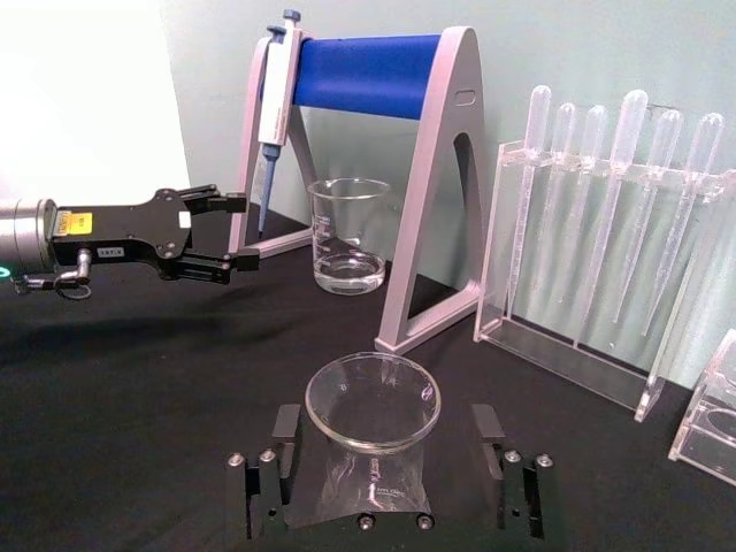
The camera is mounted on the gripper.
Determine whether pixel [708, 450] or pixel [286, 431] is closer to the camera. Pixel [286, 431]
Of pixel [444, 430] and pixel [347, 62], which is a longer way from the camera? Pixel [347, 62]
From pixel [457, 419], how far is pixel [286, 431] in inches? 8.8 inches
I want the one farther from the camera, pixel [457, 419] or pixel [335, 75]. Pixel [335, 75]
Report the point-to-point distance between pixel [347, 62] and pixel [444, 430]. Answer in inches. 13.4 inches
